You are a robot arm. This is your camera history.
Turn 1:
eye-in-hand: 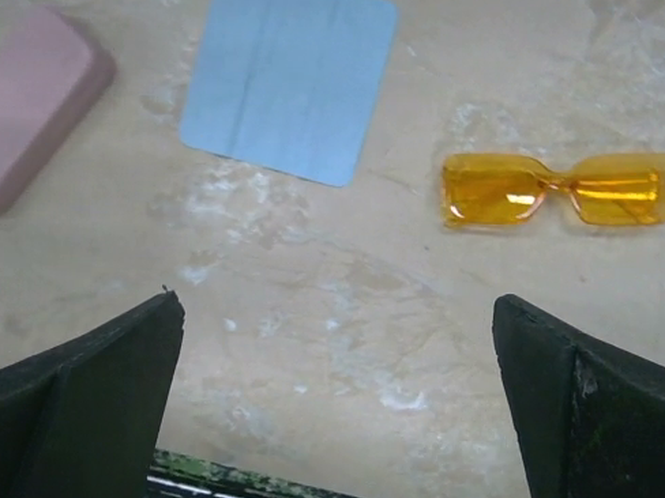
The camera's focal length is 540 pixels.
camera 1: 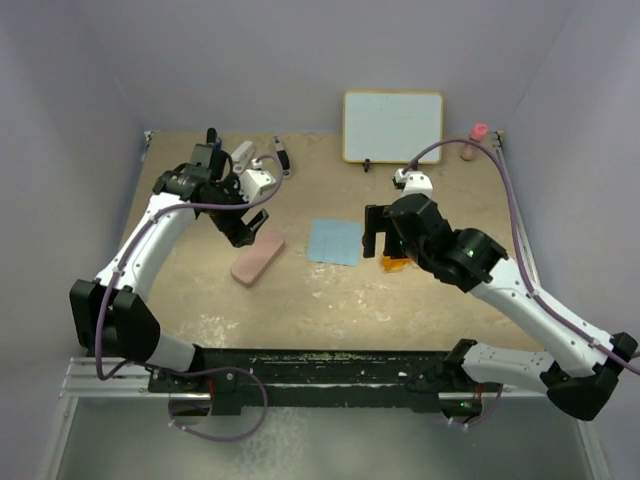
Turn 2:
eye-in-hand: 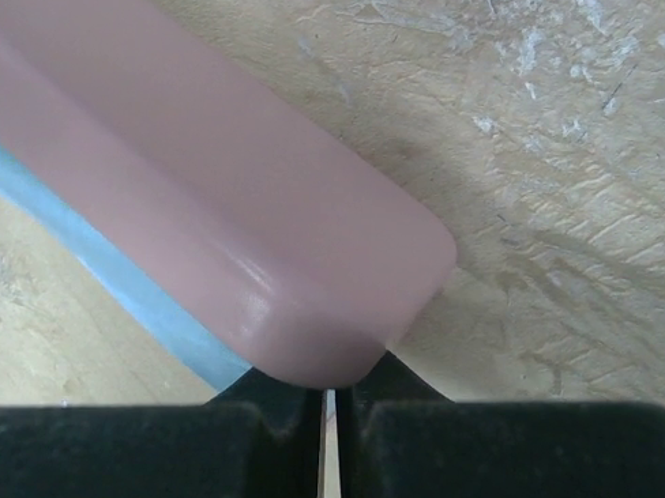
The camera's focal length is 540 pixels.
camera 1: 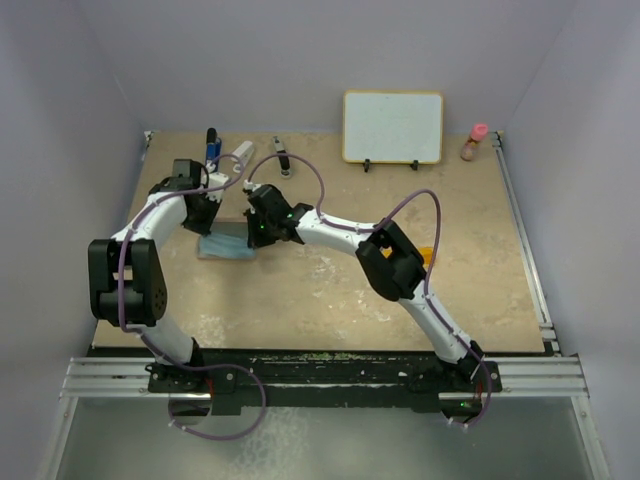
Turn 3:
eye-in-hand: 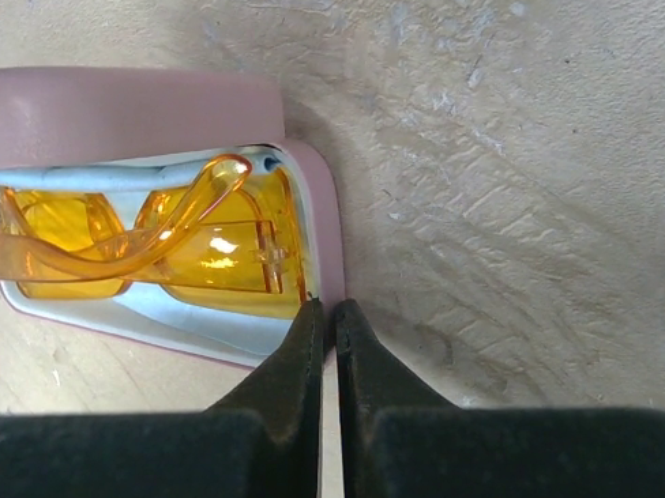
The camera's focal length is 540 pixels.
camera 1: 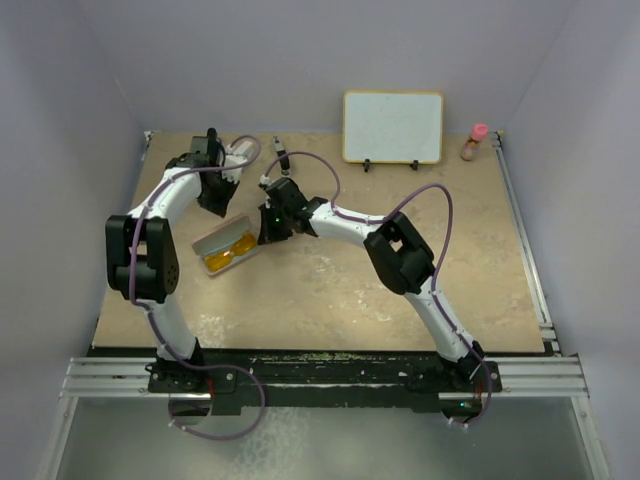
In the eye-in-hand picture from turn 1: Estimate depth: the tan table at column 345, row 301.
15.2 in
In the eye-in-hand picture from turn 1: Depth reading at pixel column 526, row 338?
4.9 in
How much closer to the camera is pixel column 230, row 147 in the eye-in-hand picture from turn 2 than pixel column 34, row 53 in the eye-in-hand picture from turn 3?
3.7 in
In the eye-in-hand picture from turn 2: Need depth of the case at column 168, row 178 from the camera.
3.7 in
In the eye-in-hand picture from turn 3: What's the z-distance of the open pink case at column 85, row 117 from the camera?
3.5 in
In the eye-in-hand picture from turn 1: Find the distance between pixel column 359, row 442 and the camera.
15.3 in
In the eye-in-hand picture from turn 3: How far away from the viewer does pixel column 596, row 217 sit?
4.5 in
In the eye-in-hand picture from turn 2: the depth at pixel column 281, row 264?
3.5 in
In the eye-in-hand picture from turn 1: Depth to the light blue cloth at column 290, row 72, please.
15.3 in
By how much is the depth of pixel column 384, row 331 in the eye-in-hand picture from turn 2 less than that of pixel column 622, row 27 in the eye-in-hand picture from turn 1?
10.2 in
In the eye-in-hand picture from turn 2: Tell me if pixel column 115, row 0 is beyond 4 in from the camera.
yes
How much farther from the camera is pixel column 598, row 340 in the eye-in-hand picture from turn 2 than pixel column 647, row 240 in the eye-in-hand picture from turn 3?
0.8 in
